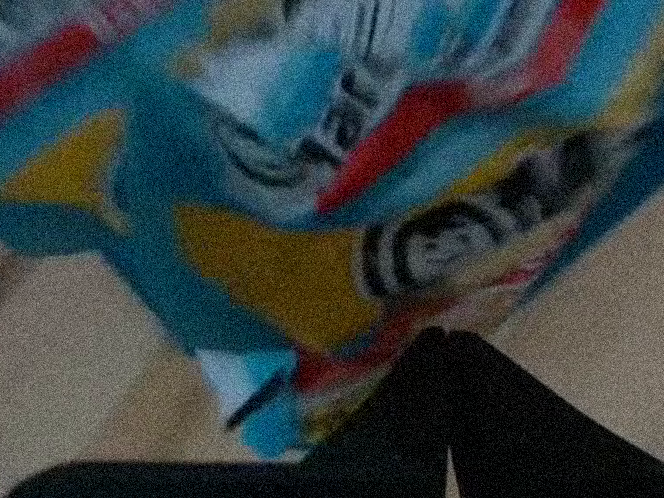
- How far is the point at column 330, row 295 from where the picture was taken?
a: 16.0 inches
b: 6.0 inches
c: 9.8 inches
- b
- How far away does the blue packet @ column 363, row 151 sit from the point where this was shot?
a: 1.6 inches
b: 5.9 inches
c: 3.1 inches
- b
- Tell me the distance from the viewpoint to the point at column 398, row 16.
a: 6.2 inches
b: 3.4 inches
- a
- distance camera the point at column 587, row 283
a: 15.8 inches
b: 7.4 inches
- b
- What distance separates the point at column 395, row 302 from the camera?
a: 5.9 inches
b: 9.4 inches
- a
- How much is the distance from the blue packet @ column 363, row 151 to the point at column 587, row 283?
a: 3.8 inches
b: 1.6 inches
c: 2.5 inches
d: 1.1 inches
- a
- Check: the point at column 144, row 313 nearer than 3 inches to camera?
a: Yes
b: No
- b
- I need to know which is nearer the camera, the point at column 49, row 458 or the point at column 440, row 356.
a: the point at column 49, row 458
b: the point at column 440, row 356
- b
